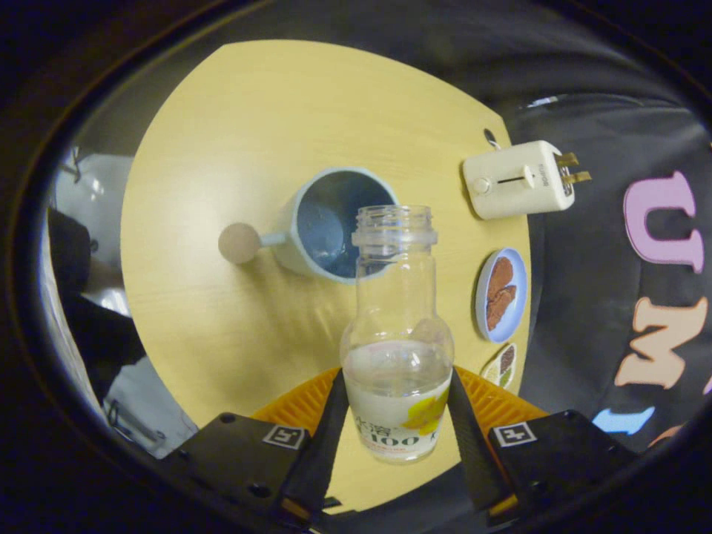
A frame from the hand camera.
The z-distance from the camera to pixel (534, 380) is 60 cm.
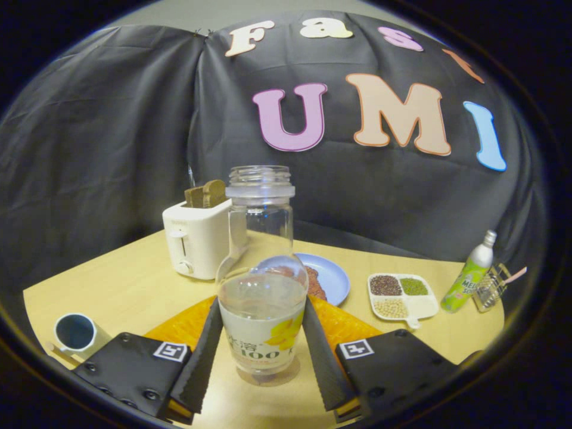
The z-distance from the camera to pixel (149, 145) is 64 cm.
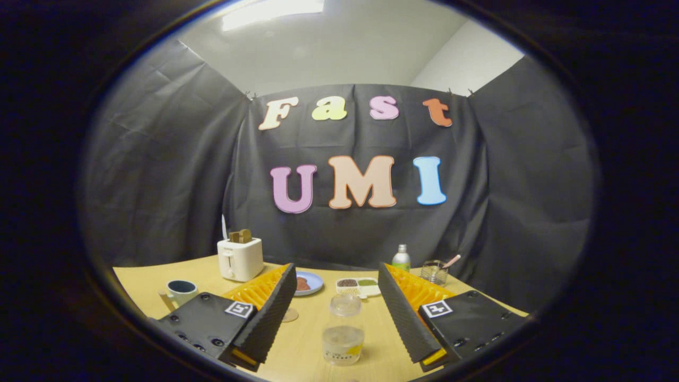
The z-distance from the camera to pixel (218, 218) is 96 cm.
